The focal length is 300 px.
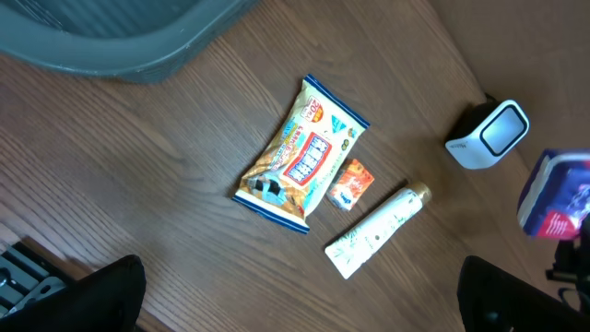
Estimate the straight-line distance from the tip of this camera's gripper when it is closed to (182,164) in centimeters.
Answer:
36.6

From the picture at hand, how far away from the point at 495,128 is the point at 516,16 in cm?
19.0

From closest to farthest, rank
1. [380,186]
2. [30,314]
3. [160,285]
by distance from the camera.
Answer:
[30,314]
[160,285]
[380,186]

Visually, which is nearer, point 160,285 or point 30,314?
point 30,314

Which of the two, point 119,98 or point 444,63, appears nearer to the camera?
point 119,98

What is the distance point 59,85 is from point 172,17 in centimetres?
16.8

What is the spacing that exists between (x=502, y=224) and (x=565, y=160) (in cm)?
37.2

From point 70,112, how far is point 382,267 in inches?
21.47

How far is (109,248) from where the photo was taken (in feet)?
1.29

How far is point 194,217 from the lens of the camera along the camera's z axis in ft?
1.42

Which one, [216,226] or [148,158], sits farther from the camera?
[216,226]

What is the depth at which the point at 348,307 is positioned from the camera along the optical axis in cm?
53.5

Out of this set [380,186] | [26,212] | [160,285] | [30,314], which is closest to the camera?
[30,314]

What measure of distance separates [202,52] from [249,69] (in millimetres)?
71

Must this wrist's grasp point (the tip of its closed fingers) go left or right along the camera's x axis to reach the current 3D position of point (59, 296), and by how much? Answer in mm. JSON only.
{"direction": "left", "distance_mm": 53}

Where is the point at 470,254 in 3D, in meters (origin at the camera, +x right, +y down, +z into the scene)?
(0.379, 0.191, 0.646)

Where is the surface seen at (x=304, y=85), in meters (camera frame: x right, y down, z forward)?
(0.013, -0.127, 0.465)

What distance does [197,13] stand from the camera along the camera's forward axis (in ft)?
1.06

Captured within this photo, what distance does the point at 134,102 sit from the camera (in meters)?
0.40

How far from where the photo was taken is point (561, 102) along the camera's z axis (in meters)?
0.55

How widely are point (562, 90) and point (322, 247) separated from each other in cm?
51.5

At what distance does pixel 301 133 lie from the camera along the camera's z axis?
446 mm

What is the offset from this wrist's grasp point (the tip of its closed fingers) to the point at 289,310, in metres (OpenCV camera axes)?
(-0.011, 0.202, 0.396)

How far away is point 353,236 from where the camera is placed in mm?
508

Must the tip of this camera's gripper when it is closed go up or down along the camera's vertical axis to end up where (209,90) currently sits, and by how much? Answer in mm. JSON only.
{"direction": "up", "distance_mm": 144}

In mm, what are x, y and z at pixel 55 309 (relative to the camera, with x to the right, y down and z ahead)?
(-51, 30, 62)

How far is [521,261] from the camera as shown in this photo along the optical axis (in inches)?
27.99
